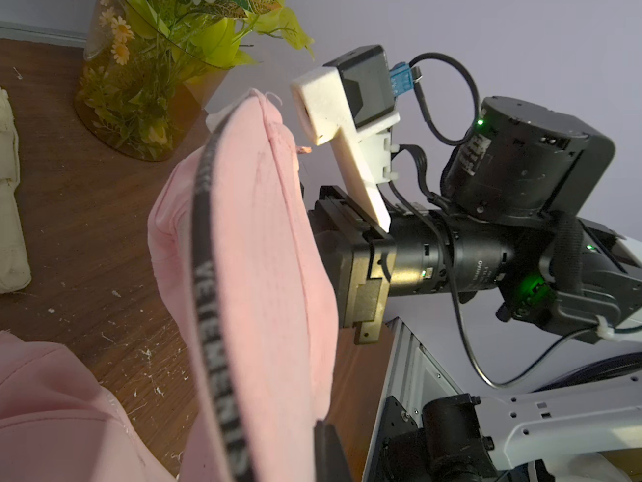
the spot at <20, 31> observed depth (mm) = 411
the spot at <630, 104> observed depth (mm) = 487
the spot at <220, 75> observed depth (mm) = 426
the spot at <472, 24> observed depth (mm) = 506
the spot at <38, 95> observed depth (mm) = 384
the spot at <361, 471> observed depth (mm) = 428
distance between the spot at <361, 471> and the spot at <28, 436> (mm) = 386
